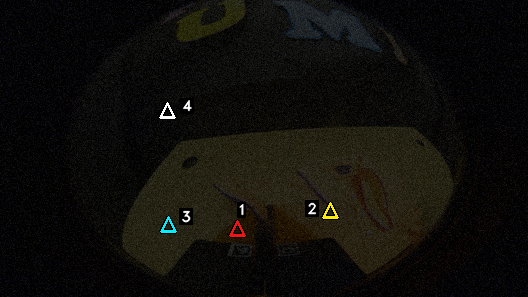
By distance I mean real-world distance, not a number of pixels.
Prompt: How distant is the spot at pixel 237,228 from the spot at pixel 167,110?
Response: 61.4 centimetres.

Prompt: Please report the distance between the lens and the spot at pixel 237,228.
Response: 9.4 centimetres.

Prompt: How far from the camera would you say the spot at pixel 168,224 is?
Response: 18.0 centimetres.

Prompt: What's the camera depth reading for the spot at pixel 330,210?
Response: 18.6 centimetres.

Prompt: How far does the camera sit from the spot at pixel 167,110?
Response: 45.2 centimetres.

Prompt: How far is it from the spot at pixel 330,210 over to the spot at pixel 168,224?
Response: 32.1 centimetres.

